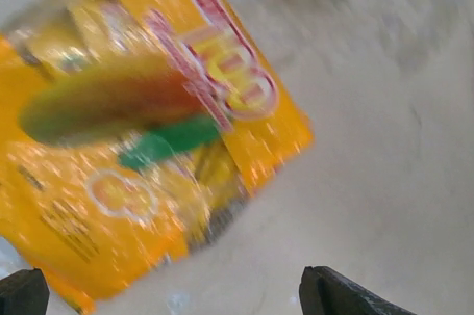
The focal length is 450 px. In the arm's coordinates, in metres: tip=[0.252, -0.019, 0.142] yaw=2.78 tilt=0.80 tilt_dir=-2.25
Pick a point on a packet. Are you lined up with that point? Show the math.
Packet: pixel (109, 124)
Where the gripper would land, going straight down: (134, 242)
Error right in the picture ≈ -0.011 m
Error up in the picture ≈ 0.057 m
Picture right, in the arm's axes = (cos(yaw), sin(yaw)) = (cos(2.78), sin(2.78)) = (-0.935, 0.354)
Picture up, in the arm's axes = (-sin(yaw), cos(yaw)) = (-0.354, -0.935)
Move = error right × picture right + error up × picture up = -0.011 × (-0.935, 0.354) + 0.057 × (-0.354, -0.935) = (-0.010, -0.057) m
Target = tip + move = (0.252, -0.019) + (-0.010, -0.057) = (0.242, -0.076) m
Length of the move = √((-0.010)² + (-0.057)²) = 0.058 m
Lined up (within 0.02 m)? 0.058 ≥ 0.02, so no
